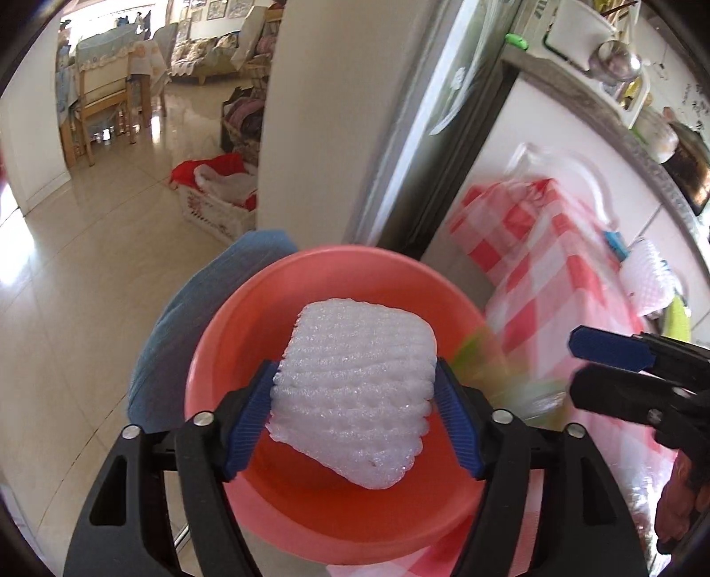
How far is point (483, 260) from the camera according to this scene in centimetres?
52.5

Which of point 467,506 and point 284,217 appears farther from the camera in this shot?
point 284,217

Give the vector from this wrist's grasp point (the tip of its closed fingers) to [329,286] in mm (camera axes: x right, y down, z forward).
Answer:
(-22, -41, 92)

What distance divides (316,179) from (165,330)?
263 mm

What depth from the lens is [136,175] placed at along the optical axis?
0.999 meters

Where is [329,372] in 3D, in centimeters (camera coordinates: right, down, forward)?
(-1.1, 3.1, 10.4)

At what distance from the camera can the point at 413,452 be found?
0.095 metres

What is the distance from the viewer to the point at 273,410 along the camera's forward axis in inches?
3.93

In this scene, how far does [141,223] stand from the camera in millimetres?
824

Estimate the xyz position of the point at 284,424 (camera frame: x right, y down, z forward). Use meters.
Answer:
(-0.030, 0.053, 0.099)

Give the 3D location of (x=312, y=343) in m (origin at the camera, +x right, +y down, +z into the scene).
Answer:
(-0.019, 0.022, 0.116)

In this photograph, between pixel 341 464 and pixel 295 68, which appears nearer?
pixel 341 464

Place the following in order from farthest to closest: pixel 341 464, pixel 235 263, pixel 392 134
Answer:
pixel 392 134 → pixel 235 263 → pixel 341 464

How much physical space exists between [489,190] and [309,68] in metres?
0.391

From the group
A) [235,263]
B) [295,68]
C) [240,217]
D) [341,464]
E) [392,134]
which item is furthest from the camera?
[240,217]

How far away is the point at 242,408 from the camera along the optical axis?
0.257 feet

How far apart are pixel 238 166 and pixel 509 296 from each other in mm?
1003

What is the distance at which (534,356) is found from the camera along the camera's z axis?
0.637 ft

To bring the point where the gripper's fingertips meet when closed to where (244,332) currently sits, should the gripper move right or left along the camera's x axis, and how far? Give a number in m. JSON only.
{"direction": "left", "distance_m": 0.075}

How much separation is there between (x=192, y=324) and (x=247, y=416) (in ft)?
0.410

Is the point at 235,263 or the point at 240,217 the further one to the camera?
the point at 240,217

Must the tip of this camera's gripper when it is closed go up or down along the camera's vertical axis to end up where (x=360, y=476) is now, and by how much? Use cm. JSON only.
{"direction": "down", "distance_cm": 4.1}

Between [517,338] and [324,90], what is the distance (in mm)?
349

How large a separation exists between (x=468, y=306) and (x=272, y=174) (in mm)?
358

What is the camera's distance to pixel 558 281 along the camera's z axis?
0.210 m

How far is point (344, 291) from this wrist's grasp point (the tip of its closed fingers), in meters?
0.110

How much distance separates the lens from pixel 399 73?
186 millimetres
